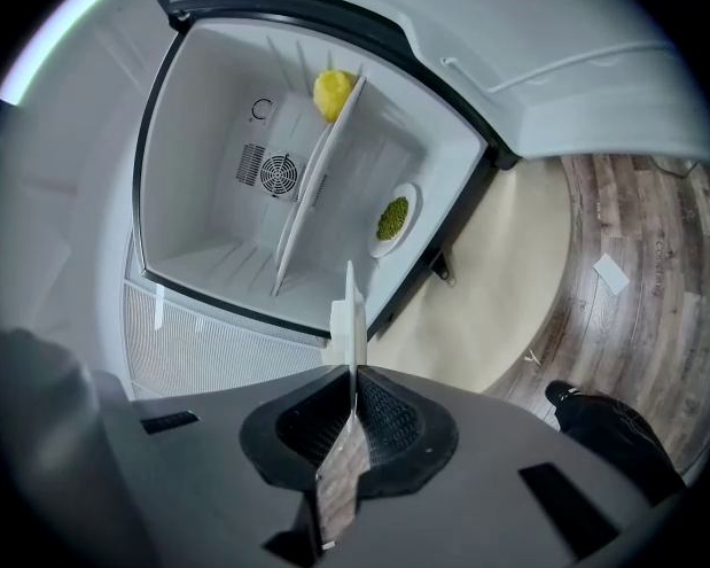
Which is closer: pixel (309, 142), pixel (241, 201)? pixel (309, 142)
Please report the distance between the lens and pixel (262, 166). In inches, please. Just the number. 12.0
Depth reading at pixel (445, 194)? In inches, please. Just the number. 8.4
Find out if pixel (220, 191) is farther than 6.6 inches from the camera
Return a boolean. true
Pixel (466, 209) vs pixel (282, 372): is the first one nearer the camera? Return a boolean. true
